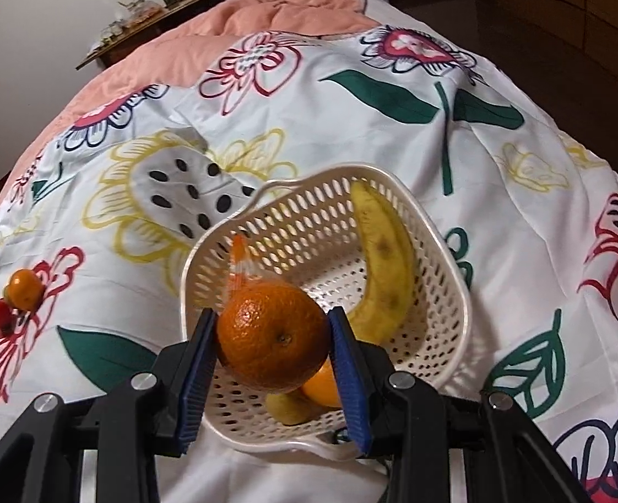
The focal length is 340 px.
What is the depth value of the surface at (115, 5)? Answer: 1.872 m
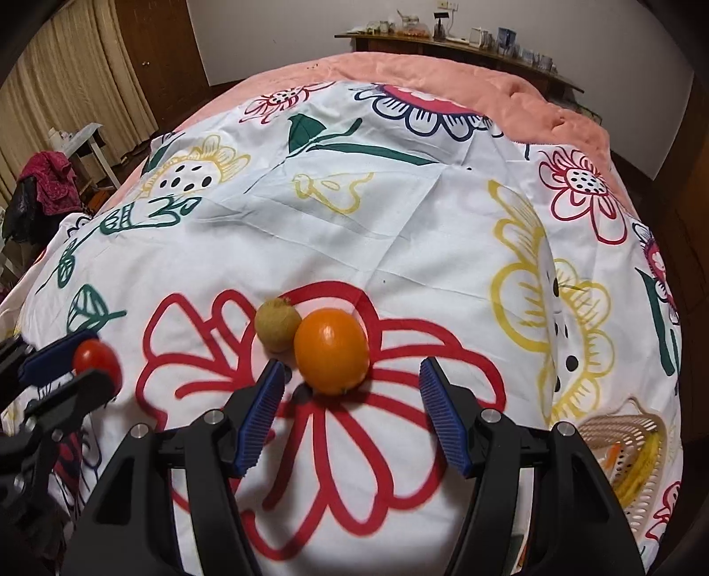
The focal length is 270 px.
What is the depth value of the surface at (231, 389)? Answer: 0.131 m
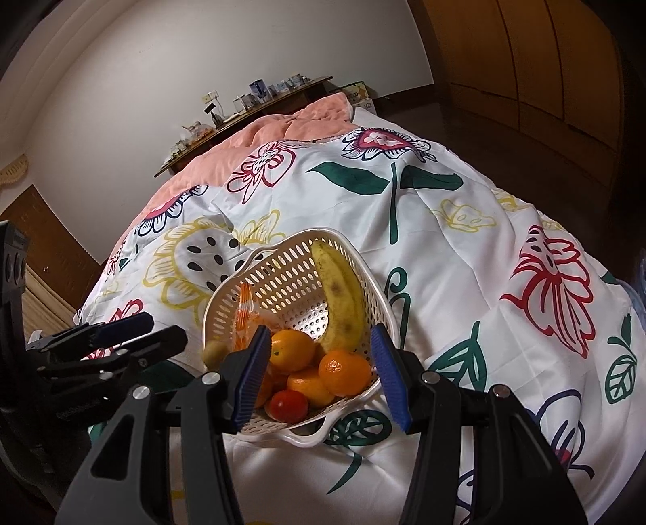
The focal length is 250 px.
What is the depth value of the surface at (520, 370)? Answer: 0.104 m
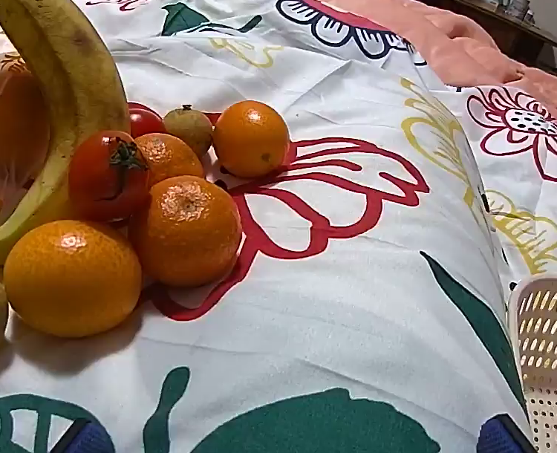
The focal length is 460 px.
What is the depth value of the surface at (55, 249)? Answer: 0.124 m
